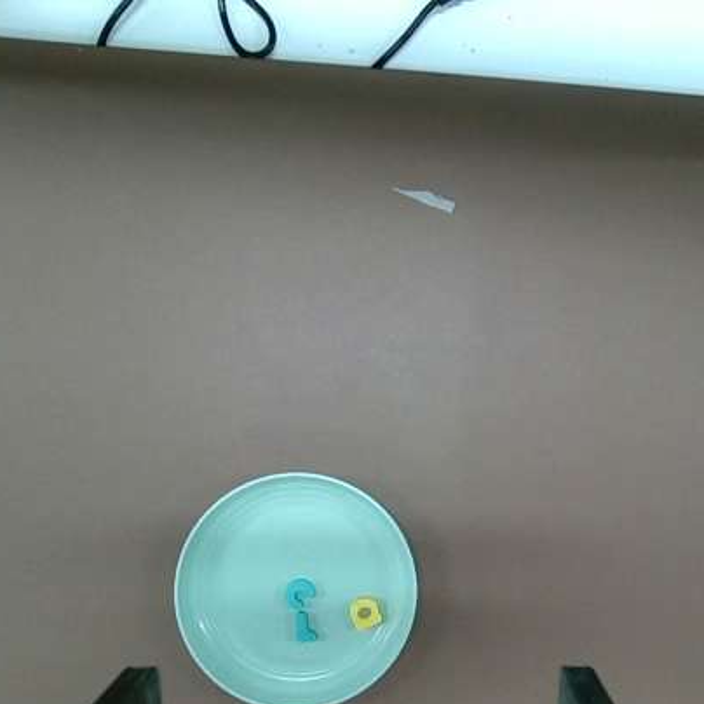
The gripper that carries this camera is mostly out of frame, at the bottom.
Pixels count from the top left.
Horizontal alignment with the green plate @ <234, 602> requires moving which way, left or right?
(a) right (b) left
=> b
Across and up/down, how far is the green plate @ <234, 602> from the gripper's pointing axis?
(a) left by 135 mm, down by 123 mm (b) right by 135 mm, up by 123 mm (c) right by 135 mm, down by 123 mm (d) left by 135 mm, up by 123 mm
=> a
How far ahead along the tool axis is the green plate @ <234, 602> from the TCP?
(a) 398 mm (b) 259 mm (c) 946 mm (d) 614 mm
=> a
